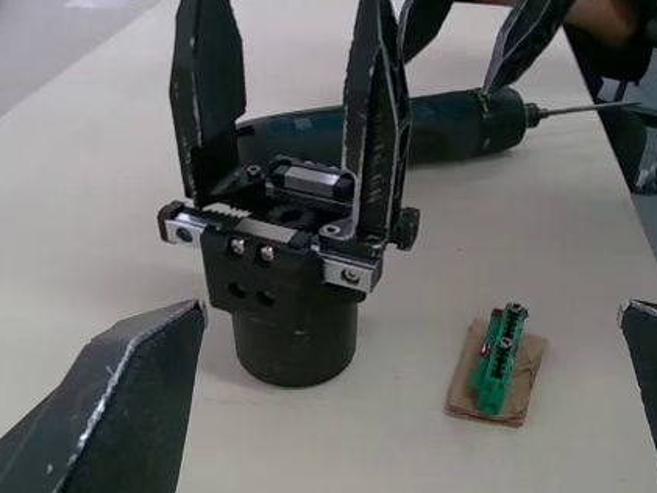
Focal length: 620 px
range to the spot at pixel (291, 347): 8 inches
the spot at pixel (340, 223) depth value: 8 inches
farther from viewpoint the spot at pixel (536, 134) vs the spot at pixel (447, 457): the spot at pixel (536, 134)
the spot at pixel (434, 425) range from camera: 8 inches
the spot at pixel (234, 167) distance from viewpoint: 9 inches
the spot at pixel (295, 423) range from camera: 8 inches
